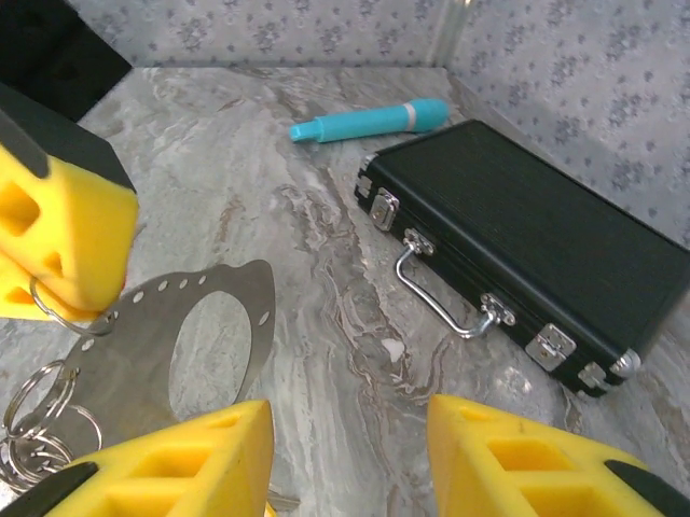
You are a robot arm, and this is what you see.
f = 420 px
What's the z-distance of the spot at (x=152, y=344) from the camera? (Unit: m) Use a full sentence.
From the lens, the spot at (x=152, y=344) is about 0.309 m away.

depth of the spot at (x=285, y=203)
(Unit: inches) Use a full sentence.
From where the picture was taken, the spot at (x=285, y=203) is about 17.6 in away.

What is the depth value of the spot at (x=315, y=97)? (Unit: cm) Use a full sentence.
The depth of the spot at (x=315, y=97) is 62.8 cm.

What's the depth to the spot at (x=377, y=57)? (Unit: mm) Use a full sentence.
From the viewpoint of this photo, the spot at (x=377, y=57) is 794 mm away.

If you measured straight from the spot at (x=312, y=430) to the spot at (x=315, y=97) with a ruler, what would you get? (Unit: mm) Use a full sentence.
The spot at (x=312, y=430) and the spot at (x=315, y=97) are 495 mm apart.

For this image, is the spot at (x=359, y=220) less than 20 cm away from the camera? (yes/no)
no

